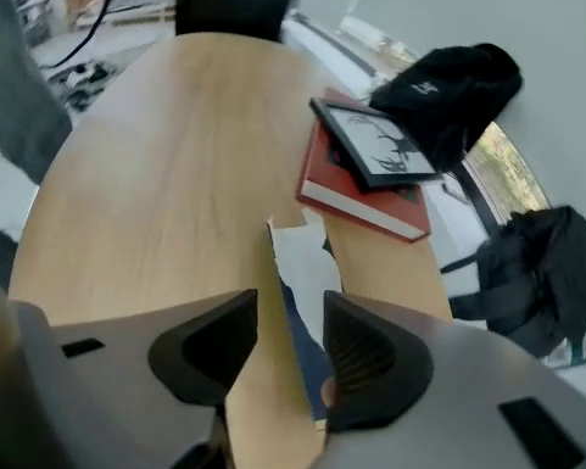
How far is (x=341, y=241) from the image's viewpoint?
0.19 m

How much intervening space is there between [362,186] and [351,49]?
1147 millimetres

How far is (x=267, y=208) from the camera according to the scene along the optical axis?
17.8 cm

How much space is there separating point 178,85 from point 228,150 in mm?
172

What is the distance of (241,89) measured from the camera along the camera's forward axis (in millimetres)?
243

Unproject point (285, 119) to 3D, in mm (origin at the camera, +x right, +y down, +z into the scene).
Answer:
(-11, -170, 241)

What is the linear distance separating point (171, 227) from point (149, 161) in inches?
3.26

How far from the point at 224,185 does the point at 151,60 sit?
0.36 meters

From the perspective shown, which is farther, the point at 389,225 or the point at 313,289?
the point at 389,225

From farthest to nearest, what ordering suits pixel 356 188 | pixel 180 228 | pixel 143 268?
pixel 356 188
pixel 180 228
pixel 143 268

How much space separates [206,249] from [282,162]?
5.08 inches

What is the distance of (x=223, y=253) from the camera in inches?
5.91

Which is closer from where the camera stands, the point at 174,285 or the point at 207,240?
the point at 174,285

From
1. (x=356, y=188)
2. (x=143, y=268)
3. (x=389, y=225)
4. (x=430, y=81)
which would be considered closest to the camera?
(x=143, y=268)

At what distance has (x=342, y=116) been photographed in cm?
21.2

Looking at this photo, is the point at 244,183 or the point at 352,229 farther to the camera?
the point at 352,229

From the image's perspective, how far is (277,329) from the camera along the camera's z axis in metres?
0.14

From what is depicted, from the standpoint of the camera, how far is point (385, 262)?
0.20 meters

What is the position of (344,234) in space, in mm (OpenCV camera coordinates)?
(55, 1, 197)

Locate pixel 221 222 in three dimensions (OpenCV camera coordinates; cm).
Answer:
(-6.4, -1.0, 15.9)

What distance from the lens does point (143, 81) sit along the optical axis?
18.6cm

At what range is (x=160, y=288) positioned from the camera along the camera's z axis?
124 millimetres

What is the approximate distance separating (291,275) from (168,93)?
0.30 metres
